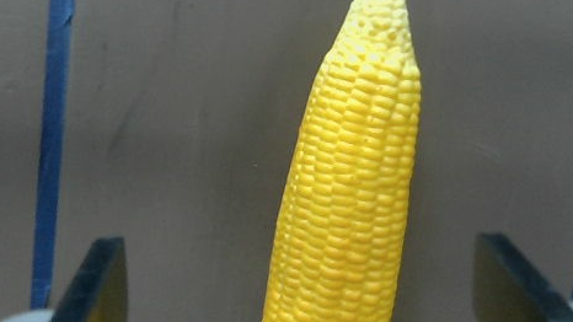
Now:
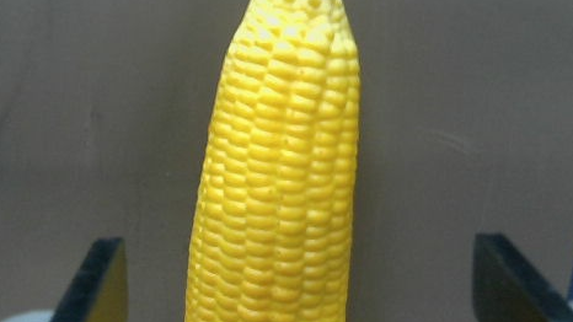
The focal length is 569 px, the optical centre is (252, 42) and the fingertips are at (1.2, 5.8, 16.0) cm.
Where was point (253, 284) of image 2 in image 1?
[333, 248]
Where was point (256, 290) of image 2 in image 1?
[335, 253]
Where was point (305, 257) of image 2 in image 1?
[374, 230]
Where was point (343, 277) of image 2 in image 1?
[399, 250]
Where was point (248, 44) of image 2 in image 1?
[339, 65]
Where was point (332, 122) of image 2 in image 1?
[400, 127]
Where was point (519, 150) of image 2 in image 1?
[540, 162]
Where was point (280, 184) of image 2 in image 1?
[360, 173]
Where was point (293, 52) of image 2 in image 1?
[374, 73]
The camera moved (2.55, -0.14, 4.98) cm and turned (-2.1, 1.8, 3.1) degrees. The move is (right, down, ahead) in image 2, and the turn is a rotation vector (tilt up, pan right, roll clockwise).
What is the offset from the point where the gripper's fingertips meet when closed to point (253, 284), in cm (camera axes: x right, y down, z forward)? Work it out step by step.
Match in image 1: (333, 248)
Lens distortion: small
With the camera's turn undone = (333, 248) rotated by (2.1, -1.8, -3.1) degrees = (324, 220)
Parallax in x = 324 − 253 = 71 px
Pixels from centre = 324 − 252 = 72 px
Depth = (focal length × move right − pixels from centre × move ahead) ÷ parallax = (569 × 2.55 − 72 × 4.98) ÷ 71 = (1450.95 − 358.56) ÷ 71 = 1092.39 ÷ 71 = 15.4 cm
Right of the camera = (x − centre x) × depth ÷ focal length = (253 − 252) × 15.4 ÷ 569 = 0.0 cm
Down from the camera = (y − centre y) × depth ÷ focal length = (284 − 42) × 15.4 ÷ 569 = 6.5 cm
Offset = (right, down, depth) − fingertips = (0.0, 6.5, 15.4) − (1.2, 5.8, 16.0) = (-1.2, 0.7, -0.6) cm
Is that point where the fingertips would close? yes
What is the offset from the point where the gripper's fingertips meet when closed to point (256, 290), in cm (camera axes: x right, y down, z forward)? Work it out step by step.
Match in image 1: (335, 253)
Lens distortion: small
With the camera's turn undone = (335, 253) rotated by (2.1, -1.8, -3.1) degrees = (326, 225)
Parallax in x = 326 − 256 = 70 px
Pixels from centre = 326 − 252 = 74 px
Depth = (focal length × move right − pixels from centre × move ahead) ÷ parallax = (569 × 2.55 − 74 × 4.98) ÷ 70 = (1450.95 − 368.52) ÷ 70 = 1082.43 ÷ 70 = 15.5 cm
Right of the camera = (x − centre x) × depth ÷ focal length = (256 − 252) × 15.5 ÷ 569 = 0.1 cm
Down from the camera = (y − centre y) × depth ÷ focal length = (290 − 42) × 15.5 ÷ 569 = 6.8 cm
Offset = (right, down, depth) − fingertips = (0.1, 6.8, 15.5) − (1.2, 5.8, 16.0) = (-1.1, 1.0, -0.5) cm
Is that point where the fingertips would close? yes
